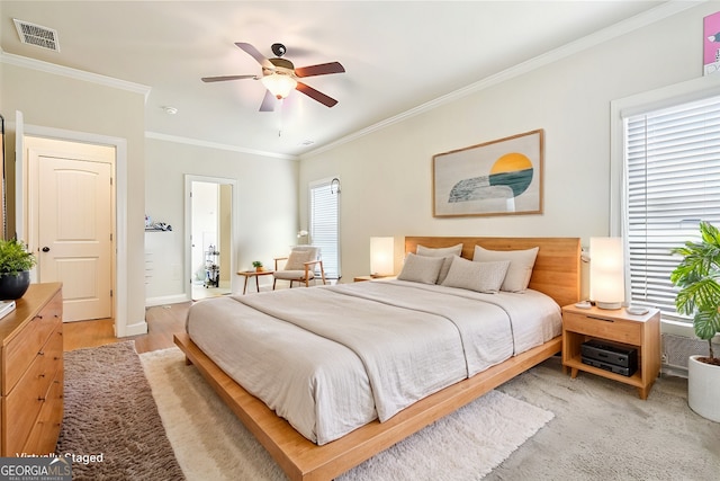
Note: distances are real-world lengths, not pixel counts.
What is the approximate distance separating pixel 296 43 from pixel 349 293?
7.39 feet

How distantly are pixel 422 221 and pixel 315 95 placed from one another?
7.00 feet

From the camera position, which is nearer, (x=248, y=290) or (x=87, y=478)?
(x=87, y=478)

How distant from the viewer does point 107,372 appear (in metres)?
2.73

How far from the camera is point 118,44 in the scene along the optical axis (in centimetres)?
291

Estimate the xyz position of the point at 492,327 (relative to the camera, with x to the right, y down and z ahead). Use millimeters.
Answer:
(903, 592, 2260)

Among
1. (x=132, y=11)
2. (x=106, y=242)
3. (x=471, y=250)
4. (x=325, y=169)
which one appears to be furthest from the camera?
(x=325, y=169)

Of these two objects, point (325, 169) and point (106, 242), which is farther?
point (325, 169)

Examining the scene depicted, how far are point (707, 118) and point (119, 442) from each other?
4.31 metres

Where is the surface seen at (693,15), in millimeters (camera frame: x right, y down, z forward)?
(2378, -1604, 2359)

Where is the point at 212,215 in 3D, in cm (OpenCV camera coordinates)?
(-375, -63, 839)

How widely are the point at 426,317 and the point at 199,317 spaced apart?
1779mm

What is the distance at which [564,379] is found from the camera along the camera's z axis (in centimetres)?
261

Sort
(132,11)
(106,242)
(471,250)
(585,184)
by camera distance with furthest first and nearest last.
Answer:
1. (106,242)
2. (471,250)
3. (585,184)
4. (132,11)

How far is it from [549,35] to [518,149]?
99 centimetres

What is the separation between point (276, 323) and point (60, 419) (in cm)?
127

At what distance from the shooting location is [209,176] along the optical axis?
233 inches

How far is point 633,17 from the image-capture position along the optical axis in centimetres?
257

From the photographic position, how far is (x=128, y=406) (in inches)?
86.5

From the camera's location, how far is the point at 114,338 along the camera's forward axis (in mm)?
3668

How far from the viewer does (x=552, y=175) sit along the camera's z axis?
314cm

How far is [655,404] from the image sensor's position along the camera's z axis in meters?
2.20

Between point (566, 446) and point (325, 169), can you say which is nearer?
point (566, 446)
